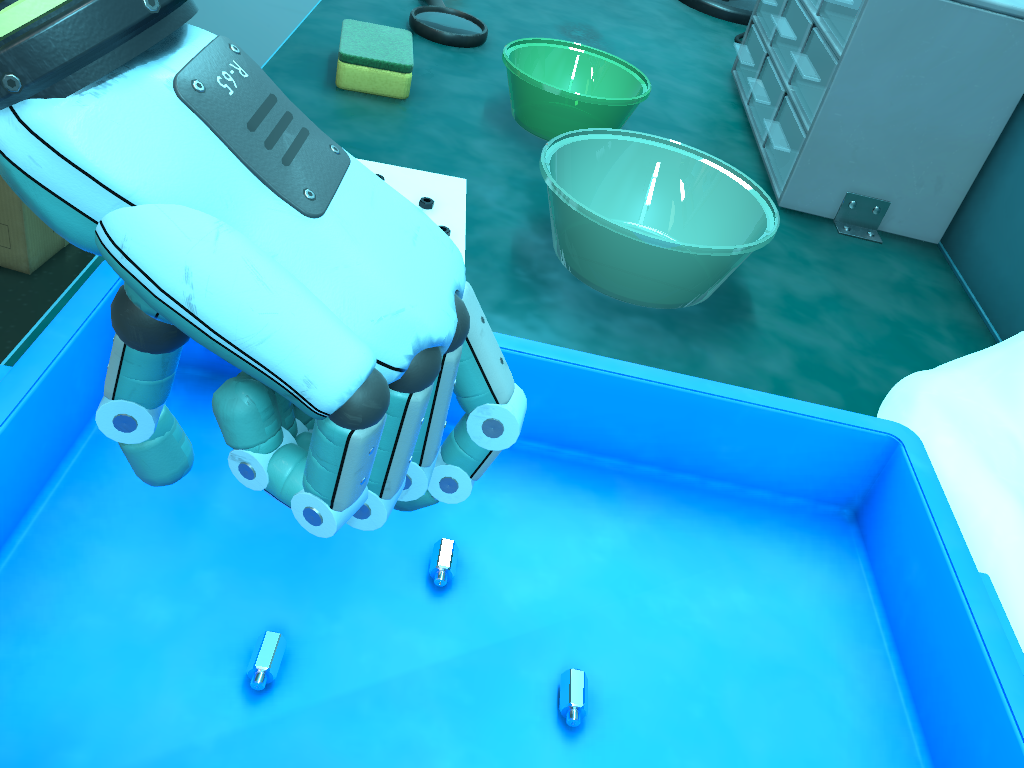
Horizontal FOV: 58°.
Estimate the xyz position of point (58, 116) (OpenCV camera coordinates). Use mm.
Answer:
(-86, -51, 177)

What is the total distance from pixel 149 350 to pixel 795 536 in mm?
344

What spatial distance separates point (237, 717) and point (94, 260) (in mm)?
315

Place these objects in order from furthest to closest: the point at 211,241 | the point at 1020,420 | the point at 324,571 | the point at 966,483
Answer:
the point at 1020,420 > the point at 966,483 > the point at 324,571 > the point at 211,241

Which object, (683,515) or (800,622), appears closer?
(800,622)

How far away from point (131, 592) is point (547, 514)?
0.19m

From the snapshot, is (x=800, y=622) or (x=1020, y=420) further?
(x=1020, y=420)

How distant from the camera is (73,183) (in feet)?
0.60

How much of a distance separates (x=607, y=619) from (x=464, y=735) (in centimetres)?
8.9

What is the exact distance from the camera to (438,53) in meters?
0.94

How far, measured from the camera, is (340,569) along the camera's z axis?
39.9 cm

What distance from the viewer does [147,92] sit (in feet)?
0.60

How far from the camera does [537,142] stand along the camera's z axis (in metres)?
0.82

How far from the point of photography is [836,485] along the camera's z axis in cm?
49.2

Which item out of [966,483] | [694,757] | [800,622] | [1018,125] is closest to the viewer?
[694,757]

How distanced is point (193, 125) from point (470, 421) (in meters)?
0.11

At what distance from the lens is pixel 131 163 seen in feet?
0.60

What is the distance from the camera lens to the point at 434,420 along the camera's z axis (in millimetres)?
249

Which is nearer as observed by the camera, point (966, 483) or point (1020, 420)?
point (966, 483)

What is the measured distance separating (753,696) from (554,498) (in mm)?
130

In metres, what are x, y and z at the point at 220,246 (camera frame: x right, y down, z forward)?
(-0.059, -0.028, 0.189)

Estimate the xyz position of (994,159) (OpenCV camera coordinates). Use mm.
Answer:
(399, -186, 768)

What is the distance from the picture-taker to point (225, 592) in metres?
0.38
